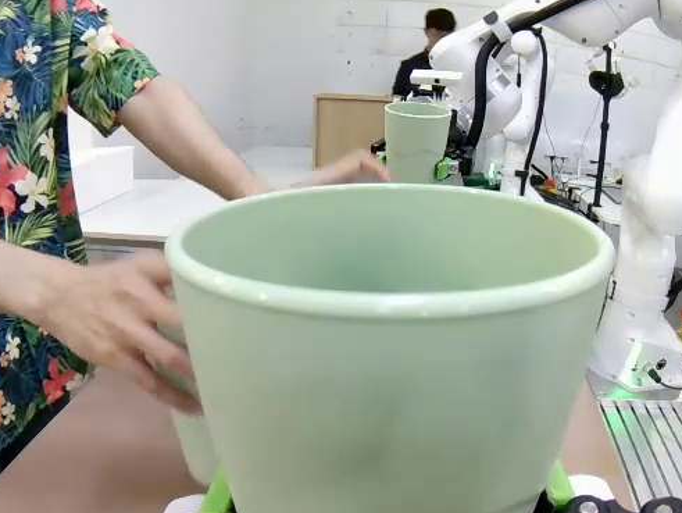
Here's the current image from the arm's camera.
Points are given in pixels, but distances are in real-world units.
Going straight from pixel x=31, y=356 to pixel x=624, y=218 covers 94 cm.
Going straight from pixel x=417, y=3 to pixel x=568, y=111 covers 132 cm.
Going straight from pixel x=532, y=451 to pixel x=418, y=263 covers 6 cm.
